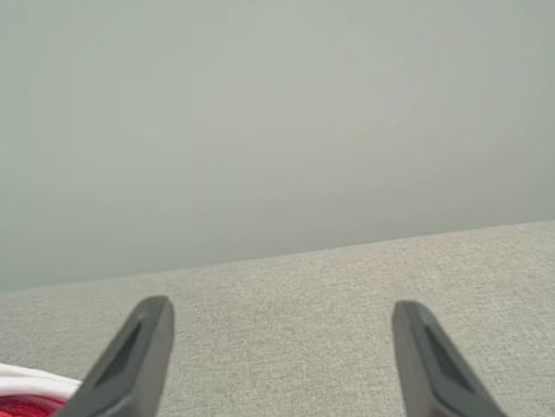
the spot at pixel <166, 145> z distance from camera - 56.5 cm
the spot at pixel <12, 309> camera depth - 37.5 cm
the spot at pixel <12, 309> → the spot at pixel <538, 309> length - 34.4 cm
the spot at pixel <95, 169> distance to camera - 57.6 cm
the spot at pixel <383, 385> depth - 27.3 cm
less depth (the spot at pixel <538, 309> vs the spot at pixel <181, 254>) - The spot at pixel <538, 309>
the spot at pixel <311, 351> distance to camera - 30.4 cm
